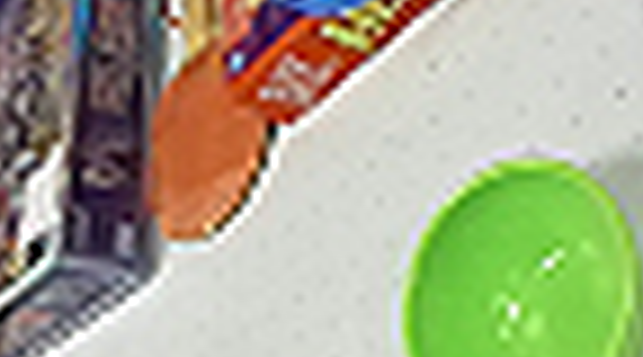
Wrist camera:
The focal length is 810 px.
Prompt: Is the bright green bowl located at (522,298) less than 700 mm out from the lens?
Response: yes

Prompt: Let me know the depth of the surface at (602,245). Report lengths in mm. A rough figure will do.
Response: 320

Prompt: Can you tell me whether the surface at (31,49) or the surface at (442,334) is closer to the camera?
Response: surface at (442,334)

